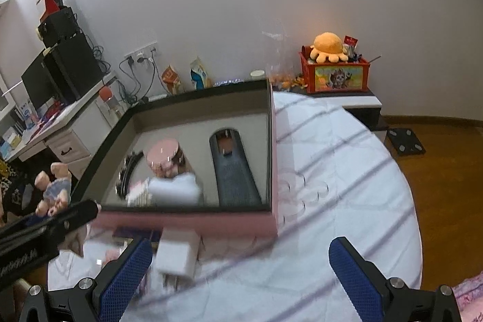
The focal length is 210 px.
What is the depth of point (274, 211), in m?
0.179
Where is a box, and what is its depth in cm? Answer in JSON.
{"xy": [188, 117], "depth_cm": 37.1}
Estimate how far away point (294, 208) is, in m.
0.218
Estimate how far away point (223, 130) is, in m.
0.300
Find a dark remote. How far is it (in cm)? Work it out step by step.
Pixel: (236, 185)
Opposite edges: (214, 171), (248, 165)
Size in the image = sqrt((248 - 214)^2 + (171 - 165)^2) = 35 px
Physical size ≈ 4.2 cm
Distance = focal length * physical size / size in the image = 210 * 4.2 / 35 = 25.2 cm
